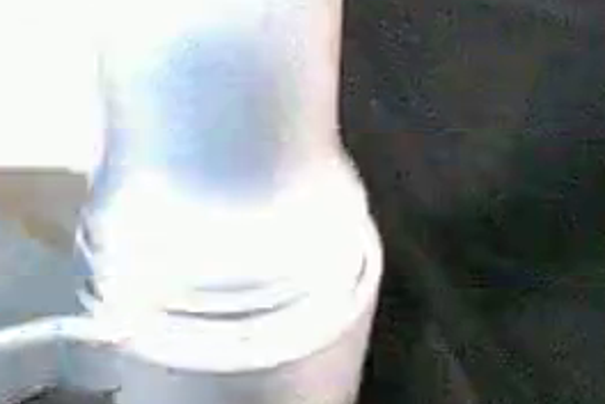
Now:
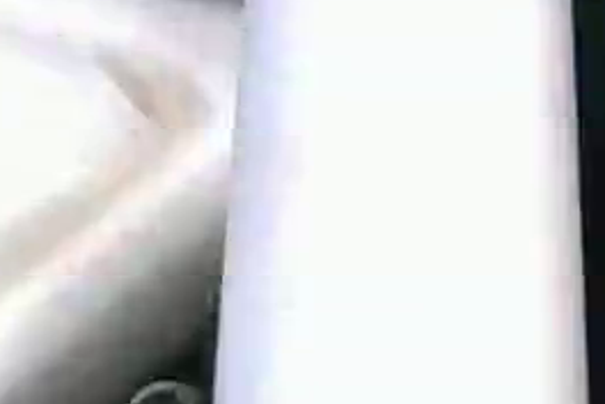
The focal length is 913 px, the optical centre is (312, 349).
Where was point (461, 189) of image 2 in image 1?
out of view
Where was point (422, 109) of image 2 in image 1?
out of view
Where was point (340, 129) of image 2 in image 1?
out of view
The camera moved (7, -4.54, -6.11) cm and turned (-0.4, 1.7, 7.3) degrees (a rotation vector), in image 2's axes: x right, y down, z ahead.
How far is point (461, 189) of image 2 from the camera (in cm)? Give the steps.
In image 1: out of view, so can't triangulate
Estimated depth ≈ 9.1 cm
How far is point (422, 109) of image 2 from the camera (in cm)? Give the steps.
In image 1: out of view, so can't triangulate
Estimated depth ≈ 9.2 cm
